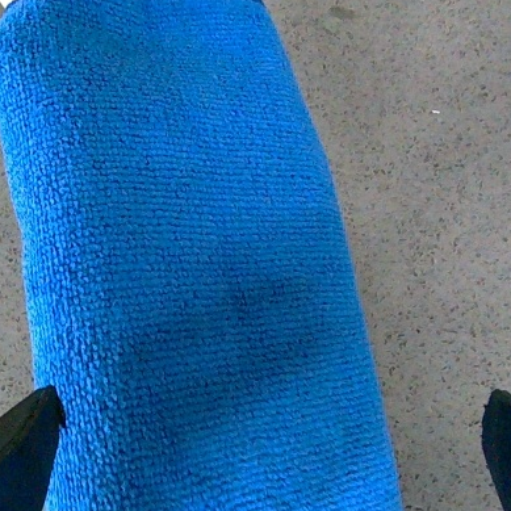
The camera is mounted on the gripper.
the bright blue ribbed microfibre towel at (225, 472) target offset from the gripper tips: 0.7 centimetres left / 3.3 centimetres down / 1.4 centimetres forward
